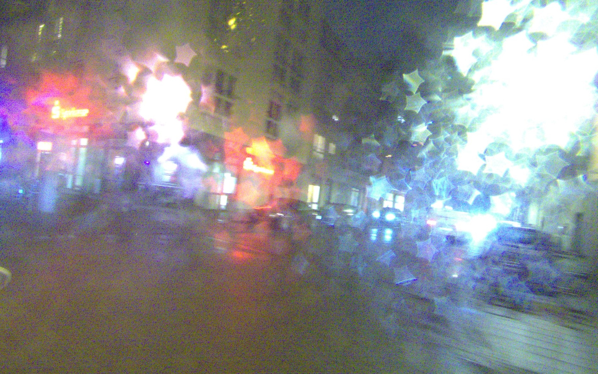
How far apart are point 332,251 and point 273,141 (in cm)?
763

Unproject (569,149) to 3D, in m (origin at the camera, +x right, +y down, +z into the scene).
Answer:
(21.88, -3.57, 24.97)

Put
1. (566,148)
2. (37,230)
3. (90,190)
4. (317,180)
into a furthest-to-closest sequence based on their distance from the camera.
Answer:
1. (566,148)
2. (317,180)
3. (90,190)
4. (37,230)

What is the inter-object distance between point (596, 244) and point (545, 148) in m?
37.5

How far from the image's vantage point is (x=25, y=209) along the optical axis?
30.3 ft

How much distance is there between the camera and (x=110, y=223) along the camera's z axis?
890 centimetres

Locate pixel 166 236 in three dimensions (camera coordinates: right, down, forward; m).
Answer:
(-3.79, 1.10, 8.67)

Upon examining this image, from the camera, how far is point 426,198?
2095 inches

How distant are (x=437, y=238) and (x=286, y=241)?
11183 mm

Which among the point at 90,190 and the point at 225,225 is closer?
the point at 225,225

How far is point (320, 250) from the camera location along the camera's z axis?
944 cm

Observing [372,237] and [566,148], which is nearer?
[372,237]

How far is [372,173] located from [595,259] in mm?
23029

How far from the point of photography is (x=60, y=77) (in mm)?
15358

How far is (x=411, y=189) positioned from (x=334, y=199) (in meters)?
30.7

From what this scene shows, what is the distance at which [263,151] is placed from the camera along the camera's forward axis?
1506 centimetres

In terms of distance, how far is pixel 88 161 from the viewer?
13.6 meters

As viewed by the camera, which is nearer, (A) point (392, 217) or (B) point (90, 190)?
(B) point (90, 190)

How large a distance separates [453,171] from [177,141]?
110 feet

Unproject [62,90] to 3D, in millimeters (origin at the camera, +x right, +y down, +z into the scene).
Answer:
(-11719, -4953, 15130)

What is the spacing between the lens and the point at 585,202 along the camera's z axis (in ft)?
57.2

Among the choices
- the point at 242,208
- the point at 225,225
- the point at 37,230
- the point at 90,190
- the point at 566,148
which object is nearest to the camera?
the point at 37,230

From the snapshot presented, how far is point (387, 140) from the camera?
80.2ft
